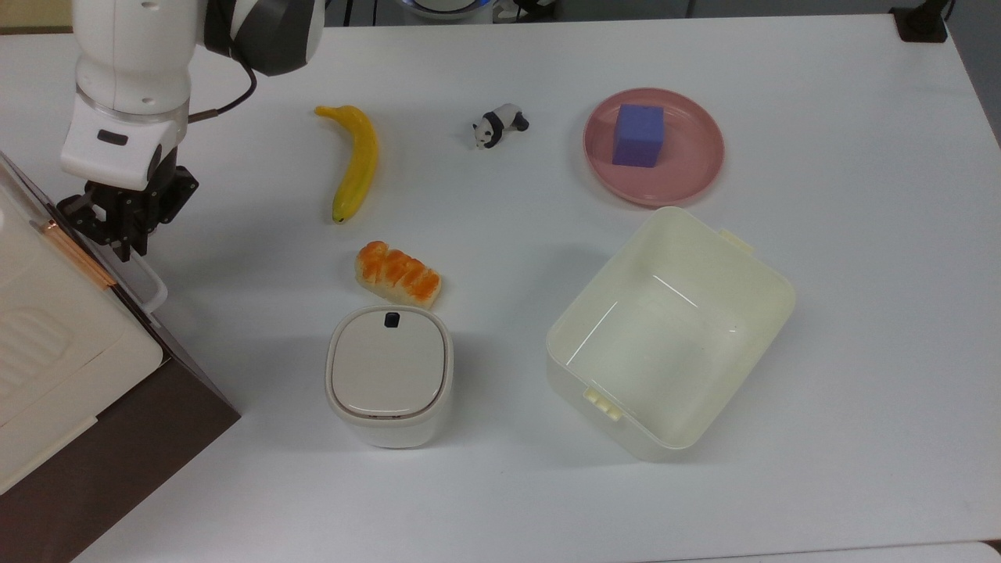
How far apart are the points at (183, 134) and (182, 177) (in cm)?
10.2
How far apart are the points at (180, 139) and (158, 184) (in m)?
0.055
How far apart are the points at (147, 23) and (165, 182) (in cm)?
18.3
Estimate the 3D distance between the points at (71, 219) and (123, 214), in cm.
4.5
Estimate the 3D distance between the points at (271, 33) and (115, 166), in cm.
16.8
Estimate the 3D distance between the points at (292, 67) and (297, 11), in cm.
5.6
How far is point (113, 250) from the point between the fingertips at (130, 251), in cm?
2.5
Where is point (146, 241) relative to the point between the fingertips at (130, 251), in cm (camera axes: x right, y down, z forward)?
2.3, -1.0, -1.1
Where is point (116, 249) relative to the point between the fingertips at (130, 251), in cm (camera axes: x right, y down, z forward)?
0.0, 0.0, -2.8
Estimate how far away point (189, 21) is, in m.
0.532
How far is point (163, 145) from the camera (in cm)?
58.4
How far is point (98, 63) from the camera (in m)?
0.528
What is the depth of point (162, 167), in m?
0.635
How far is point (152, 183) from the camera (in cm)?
63.9
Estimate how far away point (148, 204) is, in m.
0.688
